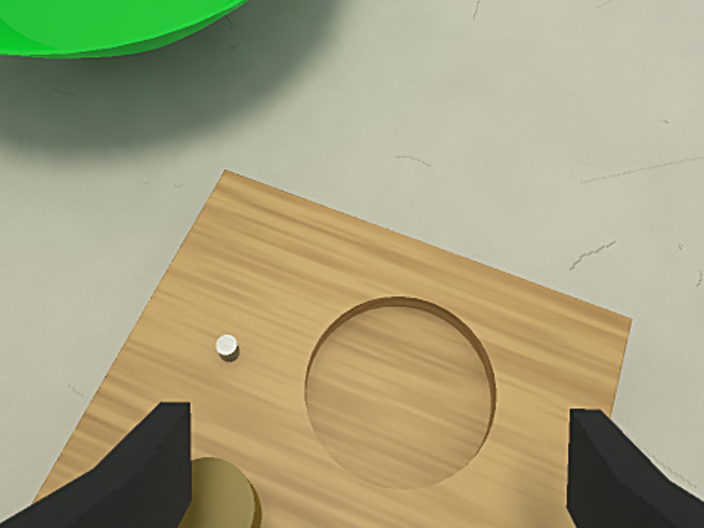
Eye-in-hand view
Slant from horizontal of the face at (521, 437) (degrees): 0
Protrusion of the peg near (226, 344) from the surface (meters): 0.006
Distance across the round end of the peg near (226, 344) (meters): 0.005
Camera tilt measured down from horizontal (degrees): 66
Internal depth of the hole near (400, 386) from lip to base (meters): 0.007
